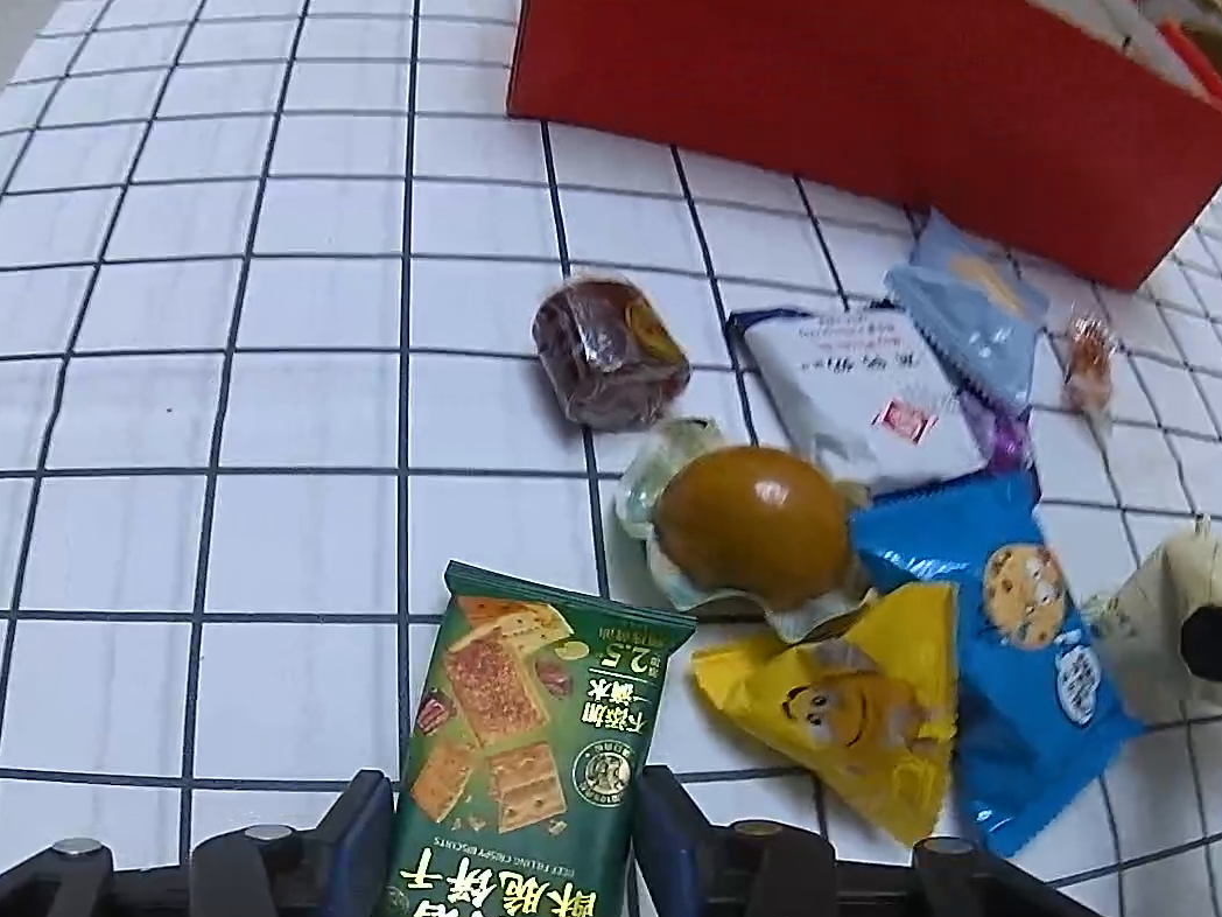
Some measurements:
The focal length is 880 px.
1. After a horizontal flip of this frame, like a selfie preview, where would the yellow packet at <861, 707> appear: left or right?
left
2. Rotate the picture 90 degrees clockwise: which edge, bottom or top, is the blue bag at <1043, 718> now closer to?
bottom
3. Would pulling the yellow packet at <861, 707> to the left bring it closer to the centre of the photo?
yes
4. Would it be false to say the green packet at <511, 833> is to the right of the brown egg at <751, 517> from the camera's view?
yes
